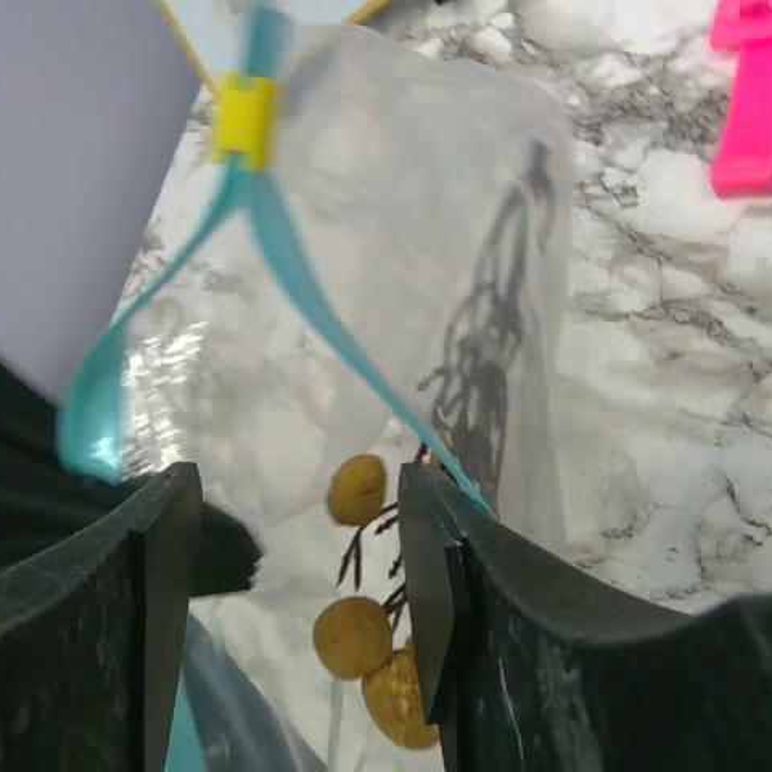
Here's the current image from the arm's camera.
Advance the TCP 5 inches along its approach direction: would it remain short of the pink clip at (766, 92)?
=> Yes
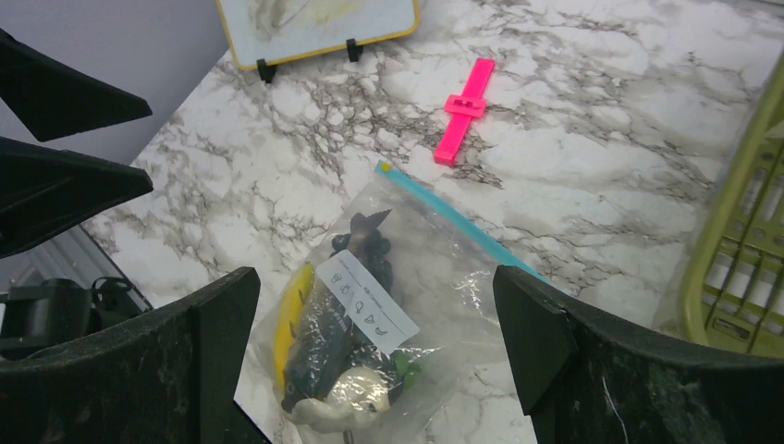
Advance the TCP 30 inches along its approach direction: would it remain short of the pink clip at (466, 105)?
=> No
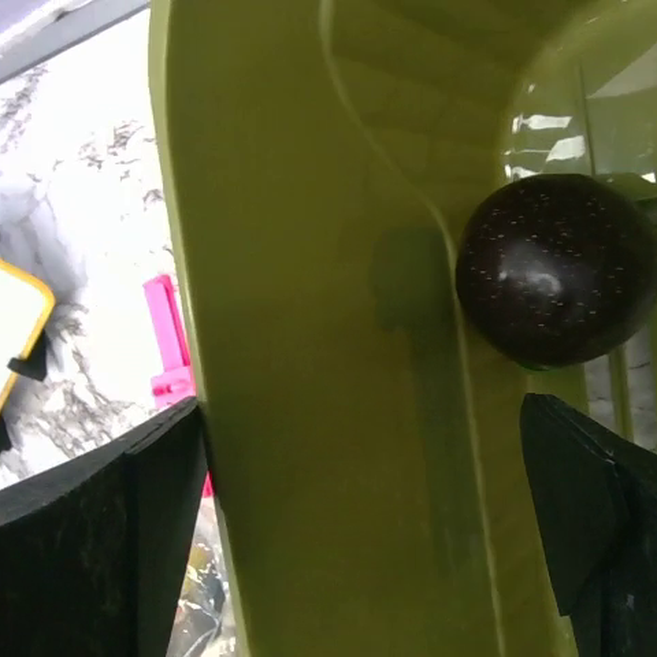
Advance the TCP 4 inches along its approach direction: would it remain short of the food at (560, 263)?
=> No
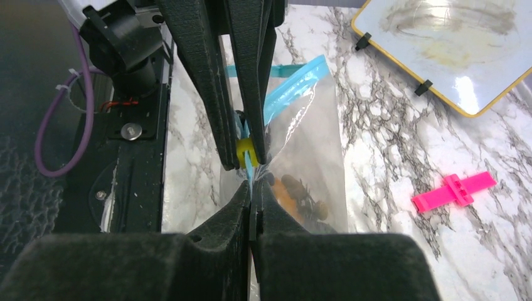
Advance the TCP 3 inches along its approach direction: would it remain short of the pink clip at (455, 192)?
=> Yes
